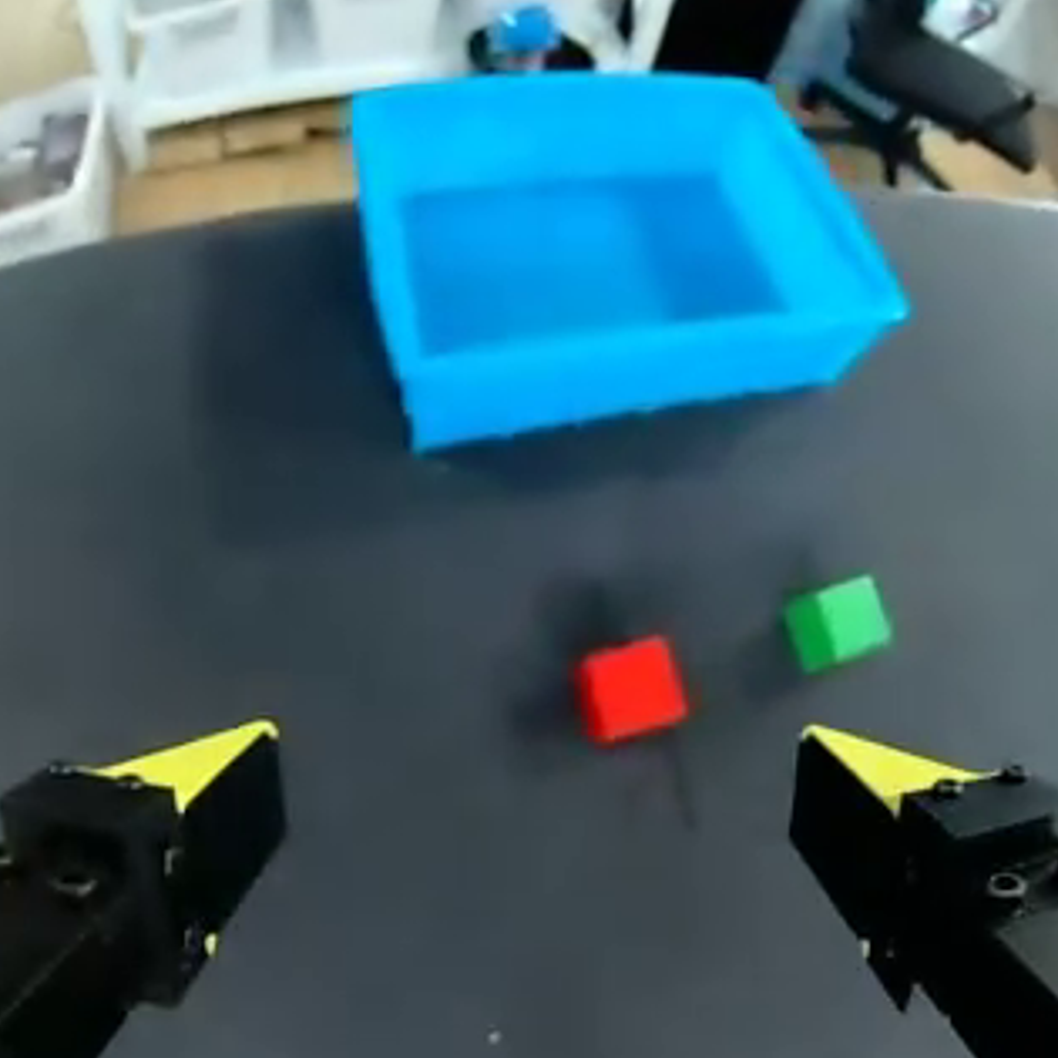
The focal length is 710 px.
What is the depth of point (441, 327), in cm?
32.7
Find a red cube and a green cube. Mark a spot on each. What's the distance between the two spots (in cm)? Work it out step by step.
Red cube: at (633, 683), depth ≈ 24.5 cm
Green cube: at (838, 623), depth ≈ 26.7 cm
Offset across the image ≈ 9.0 cm
Depth offset = 26.7 - 24.5 = 2.2 cm
Total distance = √(offset across the image² + depth offset²) = √(9.0² + 2.2²) = 9.3 cm
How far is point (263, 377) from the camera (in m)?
0.303
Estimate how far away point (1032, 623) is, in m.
0.315
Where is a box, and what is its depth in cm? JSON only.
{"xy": [626, 377], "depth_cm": 28.8}
